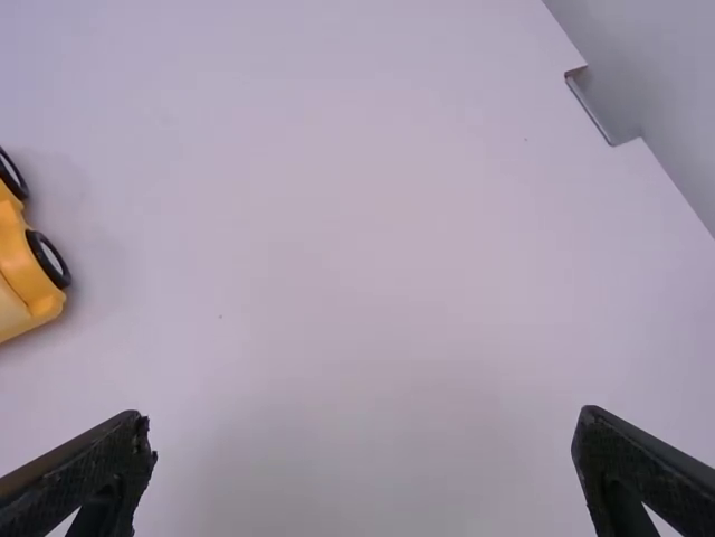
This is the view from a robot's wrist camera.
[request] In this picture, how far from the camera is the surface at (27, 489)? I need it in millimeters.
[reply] roughly 63 mm
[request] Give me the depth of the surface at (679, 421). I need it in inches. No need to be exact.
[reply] roughly 9 in
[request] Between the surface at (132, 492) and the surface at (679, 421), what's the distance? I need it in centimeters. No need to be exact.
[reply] roughly 27 cm
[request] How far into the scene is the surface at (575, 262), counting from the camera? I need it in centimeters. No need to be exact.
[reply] roughly 26 cm
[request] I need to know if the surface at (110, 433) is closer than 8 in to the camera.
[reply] yes
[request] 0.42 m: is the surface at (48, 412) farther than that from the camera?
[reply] no
